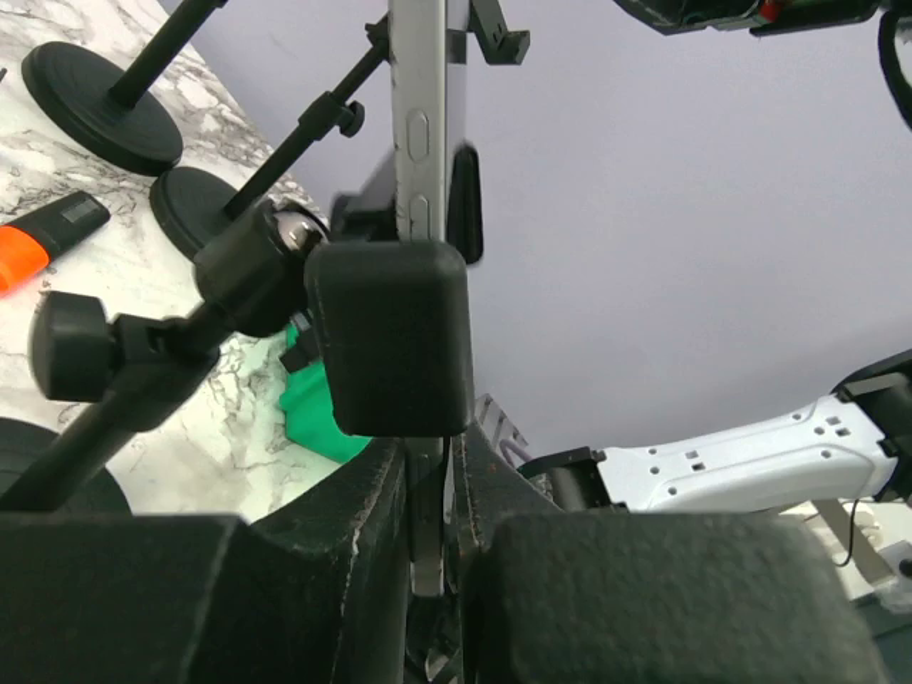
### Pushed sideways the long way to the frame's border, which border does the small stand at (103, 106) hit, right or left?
Right

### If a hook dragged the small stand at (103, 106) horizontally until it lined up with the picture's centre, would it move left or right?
Right

